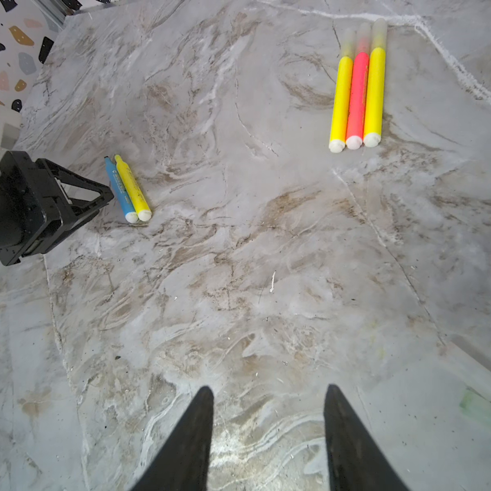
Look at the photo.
| the yellow pen @ column 136, row 197 lateral offset (centimeters; positive means left) | 15.9 |
| measured depth of the translucent pen cap @ column 379, row 26 (centimeters) | 28.9 |
| TCP correction for the translucent pen cap @ column 379, row 26 (centimeters; positive means left and up) | [-12.0, 14.7] |
| end effector to the yellow pen @ column 136, row 197 axial (centimeters) | 26.9 |
